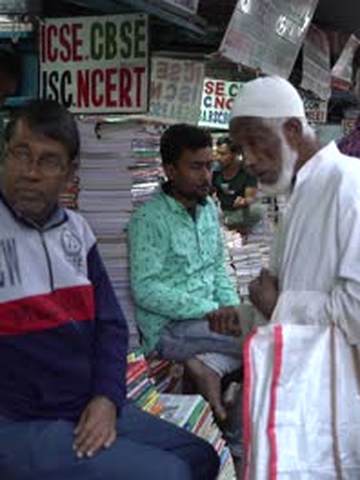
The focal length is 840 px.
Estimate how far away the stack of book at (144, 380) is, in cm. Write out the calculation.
Edge pixels: (132, 352), (156, 415)
True size: about 29.5 cm
Size in pixels = sqrt((156 - 132)^2 + (415 - 352)^2) = 67 px
Distance from the camera = focal length * true size / size in pixels = 840 * 29.5 / 67 = 369.9 cm
